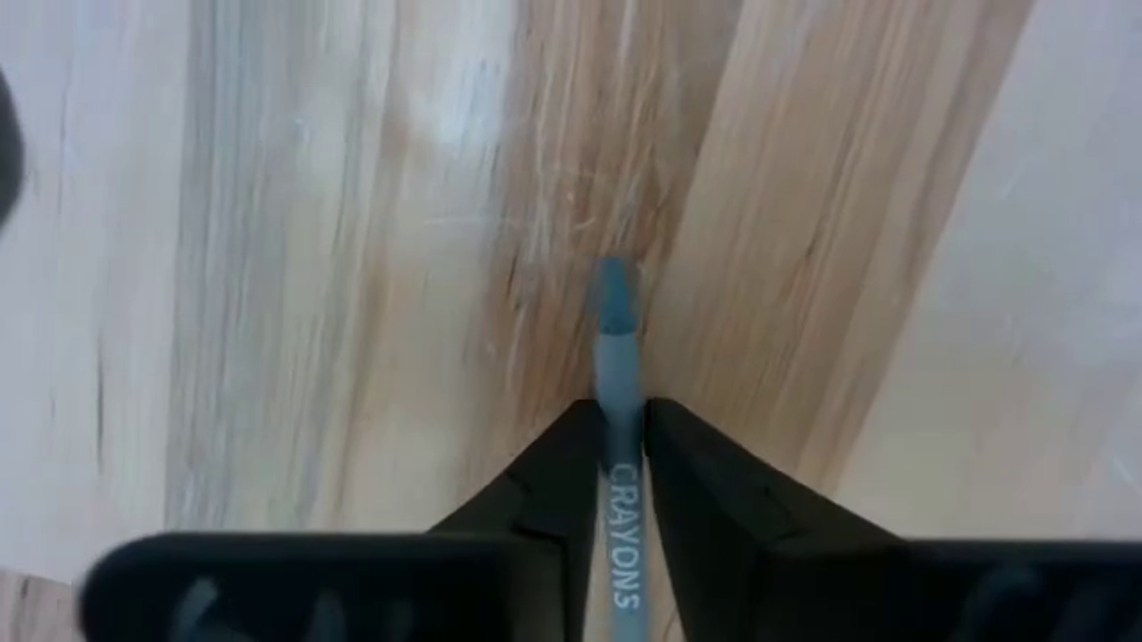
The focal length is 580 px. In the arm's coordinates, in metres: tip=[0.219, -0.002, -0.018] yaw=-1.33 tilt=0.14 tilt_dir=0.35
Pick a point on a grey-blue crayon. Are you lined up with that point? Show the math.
Grey-blue crayon: at (616, 346)
Spot straight below the gripper: (628, 427)
Offset right in the picture ≈ -0.003 m
Offset up in the picture ≈ 0.017 m
Picture right, in the arm's axes = (cos(yaw), sin(yaw)) = (cos(-1.33), sin(-1.33)) = (0.238, -0.971)
Picture up, in the arm's axes = (-sin(yaw), cos(yaw)) = (0.971, 0.238)
Move = offset right * picture right + offset up * picture up = -0.003 * (0.238, -0.971) + 0.017 * (0.971, 0.238) = (0.016, 0.007) m
Target = tip + move = (0.219, -0.002) + (0.016, 0.007) = (0.235, 0.005) m
Length of the move = sqrt(0.016^2 + 0.007^2) = 0.017 m
Lined up (within 0.02 m)? 0.017 < 0.02, so yes
